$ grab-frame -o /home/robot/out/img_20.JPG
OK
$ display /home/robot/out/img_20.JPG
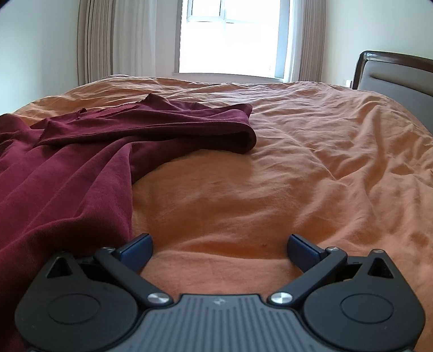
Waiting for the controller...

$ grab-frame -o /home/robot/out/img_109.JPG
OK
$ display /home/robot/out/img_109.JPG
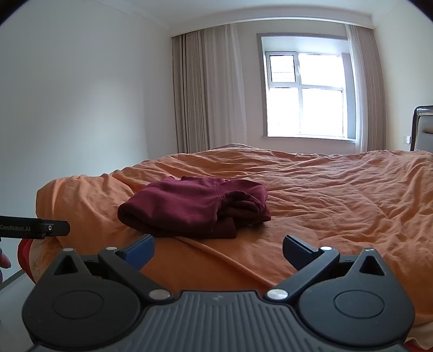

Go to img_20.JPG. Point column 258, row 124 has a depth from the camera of 349 millimetres.
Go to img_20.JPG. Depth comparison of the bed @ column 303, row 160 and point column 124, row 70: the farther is point column 124, row 70.
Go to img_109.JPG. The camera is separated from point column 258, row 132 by 2886 millimetres.
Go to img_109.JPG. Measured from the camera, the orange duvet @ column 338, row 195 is 488 millimetres away.
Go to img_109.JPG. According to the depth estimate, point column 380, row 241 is 266 millimetres from the camera.
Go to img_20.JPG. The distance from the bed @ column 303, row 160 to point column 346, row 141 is 137 millimetres.
